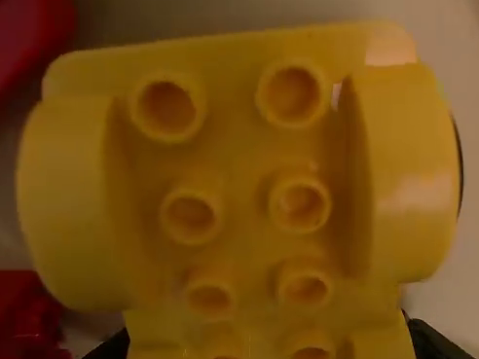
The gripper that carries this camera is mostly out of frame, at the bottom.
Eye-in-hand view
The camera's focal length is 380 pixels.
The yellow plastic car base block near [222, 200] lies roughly 5.2 centimeters from the fingertips.
